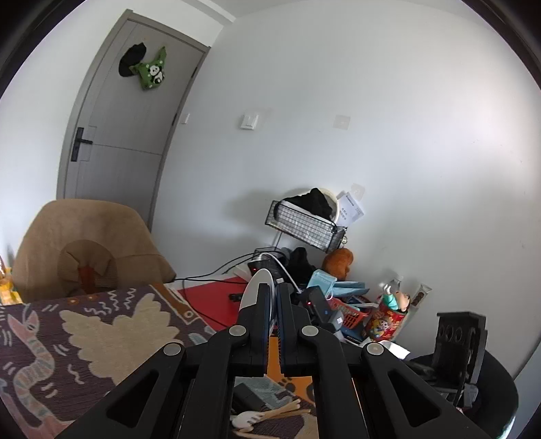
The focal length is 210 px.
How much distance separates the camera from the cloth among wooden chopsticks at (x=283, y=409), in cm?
14.6 centimeters
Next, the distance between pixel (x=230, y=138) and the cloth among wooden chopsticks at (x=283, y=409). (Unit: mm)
1174 millimeters
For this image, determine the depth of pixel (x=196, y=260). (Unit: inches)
48.8 inches
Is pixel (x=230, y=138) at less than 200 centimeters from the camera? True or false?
true
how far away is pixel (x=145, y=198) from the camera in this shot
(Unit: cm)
153.2 centimeters
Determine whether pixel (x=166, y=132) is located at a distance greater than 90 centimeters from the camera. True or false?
true
